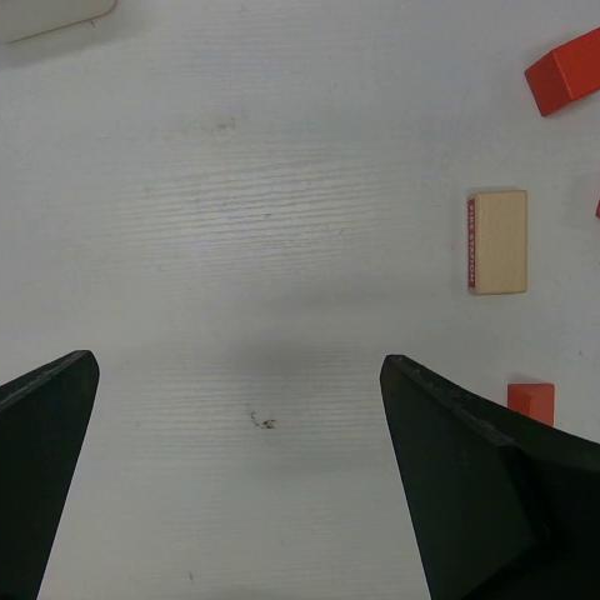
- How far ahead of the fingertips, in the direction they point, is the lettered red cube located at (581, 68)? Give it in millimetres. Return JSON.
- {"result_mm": 175}
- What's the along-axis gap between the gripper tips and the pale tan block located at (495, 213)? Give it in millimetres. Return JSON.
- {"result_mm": 136}
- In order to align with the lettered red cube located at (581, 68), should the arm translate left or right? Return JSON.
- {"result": "right"}
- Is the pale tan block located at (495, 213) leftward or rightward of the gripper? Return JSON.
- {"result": "right"}
